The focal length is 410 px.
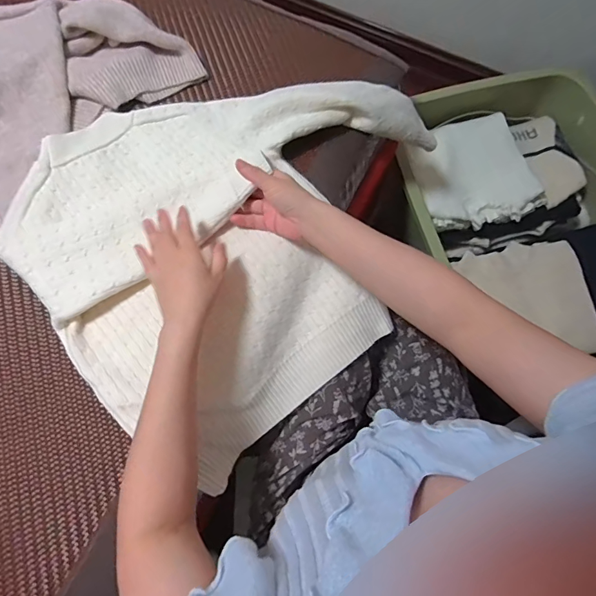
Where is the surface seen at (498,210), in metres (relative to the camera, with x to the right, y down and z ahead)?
(0.406, -0.177, 0.819)

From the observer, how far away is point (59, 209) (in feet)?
1.73

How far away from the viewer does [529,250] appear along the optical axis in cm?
77.0

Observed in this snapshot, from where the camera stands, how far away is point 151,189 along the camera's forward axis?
0.54 m

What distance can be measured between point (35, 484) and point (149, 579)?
21.9cm

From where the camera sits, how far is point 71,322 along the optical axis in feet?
1.60

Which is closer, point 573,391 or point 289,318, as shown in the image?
point 573,391

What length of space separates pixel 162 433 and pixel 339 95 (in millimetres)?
484

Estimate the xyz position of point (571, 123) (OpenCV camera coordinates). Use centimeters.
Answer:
(59.2, -37.8, 87.2)

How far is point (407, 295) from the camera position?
44.1 centimetres

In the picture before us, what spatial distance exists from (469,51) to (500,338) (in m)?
1.56

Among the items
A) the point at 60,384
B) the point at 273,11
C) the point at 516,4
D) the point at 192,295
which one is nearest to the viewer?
the point at 192,295

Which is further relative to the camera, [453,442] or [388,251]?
[388,251]

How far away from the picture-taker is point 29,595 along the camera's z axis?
42.4 cm

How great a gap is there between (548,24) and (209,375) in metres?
1.37

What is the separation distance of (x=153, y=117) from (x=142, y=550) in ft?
1.74

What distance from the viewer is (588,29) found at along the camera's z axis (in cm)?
105.9

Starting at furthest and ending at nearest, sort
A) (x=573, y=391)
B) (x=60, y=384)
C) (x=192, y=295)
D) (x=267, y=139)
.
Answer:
(x=267, y=139), (x=60, y=384), (x=192, y=295), (x=573, y=391)

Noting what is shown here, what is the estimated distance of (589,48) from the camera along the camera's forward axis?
1.11m

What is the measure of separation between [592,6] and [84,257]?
4.238 feet

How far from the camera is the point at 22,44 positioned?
0.57 m

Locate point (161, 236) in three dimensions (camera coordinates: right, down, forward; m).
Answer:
(-0.158, -0.072, 0.467)

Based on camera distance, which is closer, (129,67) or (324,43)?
(129,67)
